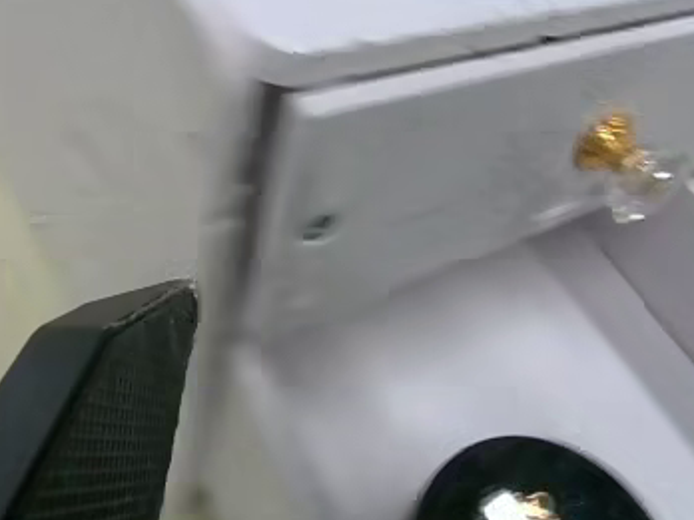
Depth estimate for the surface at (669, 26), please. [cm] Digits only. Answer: 13.7
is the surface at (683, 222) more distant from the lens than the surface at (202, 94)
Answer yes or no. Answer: Yes.
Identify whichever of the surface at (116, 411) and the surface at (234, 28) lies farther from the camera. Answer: surface at (234, 28)
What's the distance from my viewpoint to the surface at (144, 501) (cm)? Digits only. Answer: 8.2
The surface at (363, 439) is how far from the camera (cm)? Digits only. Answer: 18.0
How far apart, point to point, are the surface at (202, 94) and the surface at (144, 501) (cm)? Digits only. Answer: 5.1
